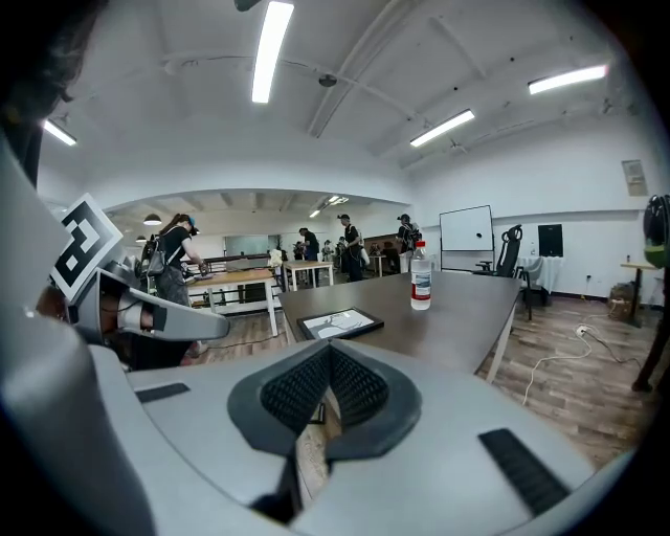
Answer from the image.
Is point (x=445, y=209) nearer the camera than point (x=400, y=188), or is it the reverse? point (x=445, y=209)
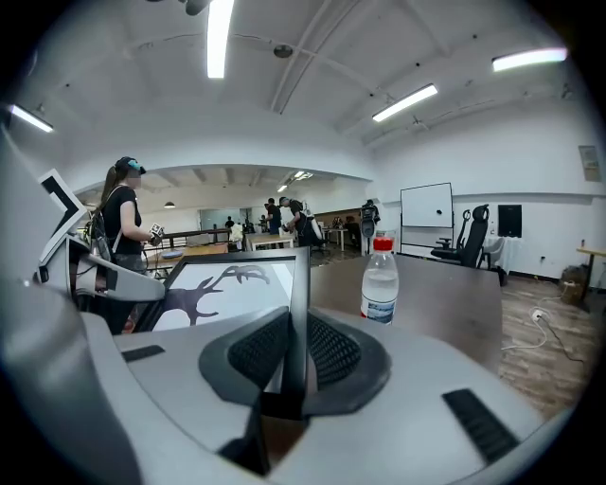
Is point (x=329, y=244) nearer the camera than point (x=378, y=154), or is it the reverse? point (x=378, y=154)
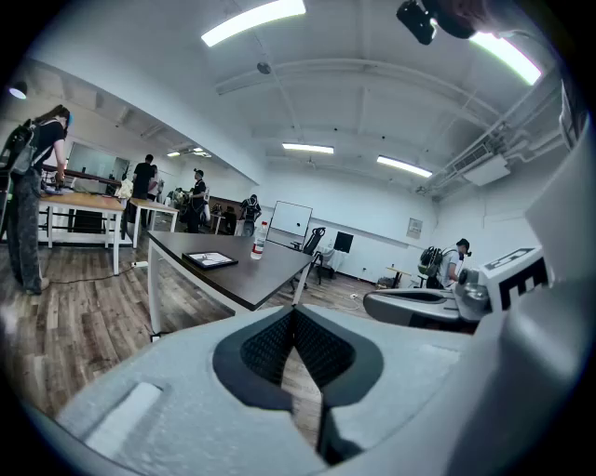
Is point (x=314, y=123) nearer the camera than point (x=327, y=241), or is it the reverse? point (x=314, y=123)
